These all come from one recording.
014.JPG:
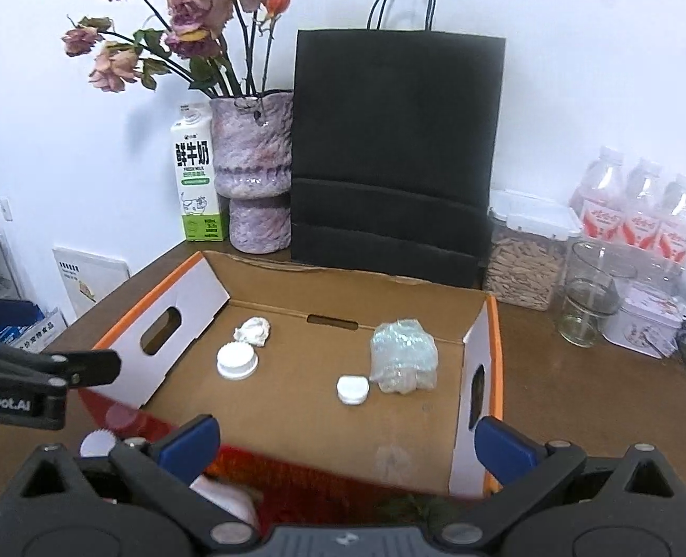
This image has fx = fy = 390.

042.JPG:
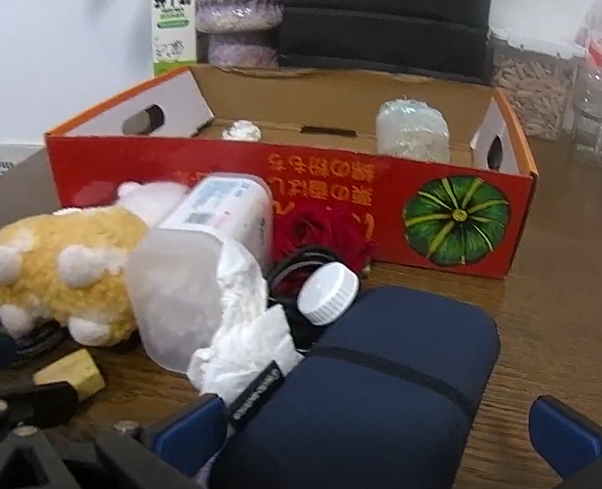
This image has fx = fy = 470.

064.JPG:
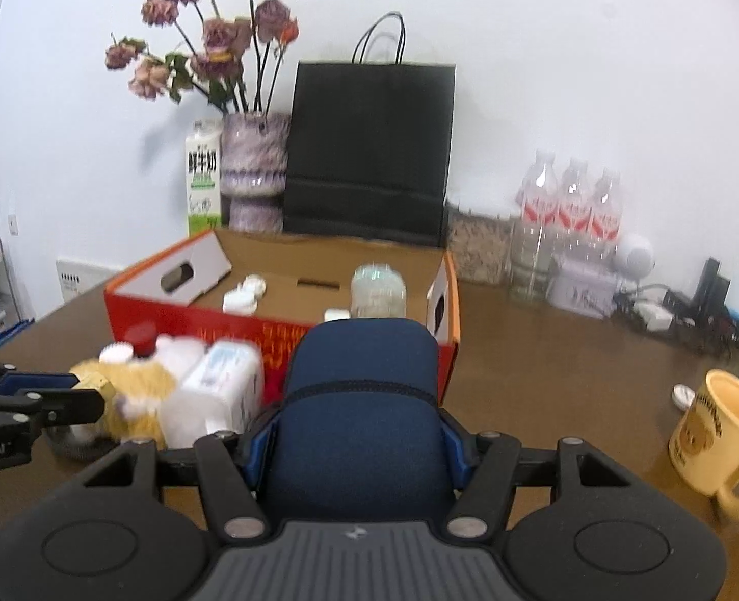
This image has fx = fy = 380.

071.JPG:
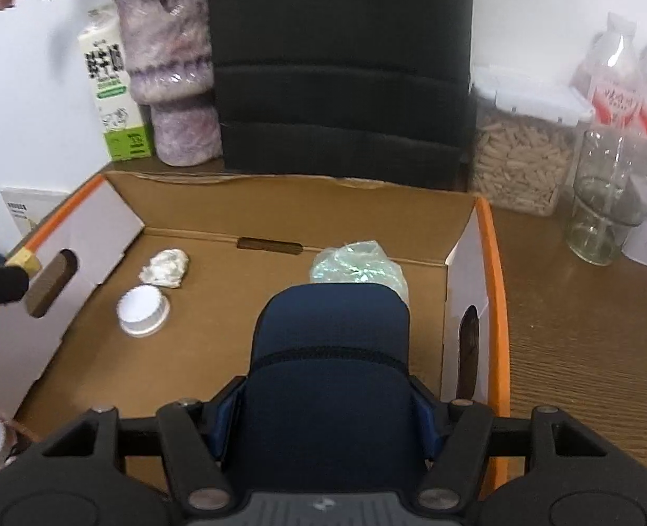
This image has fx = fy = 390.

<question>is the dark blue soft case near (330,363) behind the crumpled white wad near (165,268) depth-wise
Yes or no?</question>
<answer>no</answer>
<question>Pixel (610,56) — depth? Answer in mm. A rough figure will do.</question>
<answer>The z-distance from the camera to pixel (610,56) is 273 millimetres.</answer>
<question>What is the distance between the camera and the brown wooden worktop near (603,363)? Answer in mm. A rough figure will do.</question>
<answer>From the viewpoint of this photo, the brown wooden worktop near (603,363) is 226 millimetres away.</answer>
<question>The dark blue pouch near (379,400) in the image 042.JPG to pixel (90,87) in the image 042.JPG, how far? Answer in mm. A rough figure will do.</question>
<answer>The distance separating the dark blue pouch near (379,400) in the image 042.JPG and pixel (90,87) in the image 042.JPG is roughly 945 millimetres.</answer>
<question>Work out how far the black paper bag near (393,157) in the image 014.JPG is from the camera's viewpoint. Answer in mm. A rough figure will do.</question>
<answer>Along the camera's viewing axis, the black paper bag near (393,157) in the image 014.JPG is 453 millimetres out.</answer>
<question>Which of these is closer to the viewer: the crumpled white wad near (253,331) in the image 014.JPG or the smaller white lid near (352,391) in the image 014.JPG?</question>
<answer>Checking the crumpled white wad near (253,331) in the image 014.JPG against the smaller white lid near (352,391) in the image 014.JPG, the one with less depth is the smaller white lid.</answer>
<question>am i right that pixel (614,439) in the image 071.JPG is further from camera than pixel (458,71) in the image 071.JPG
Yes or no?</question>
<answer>no</answer>
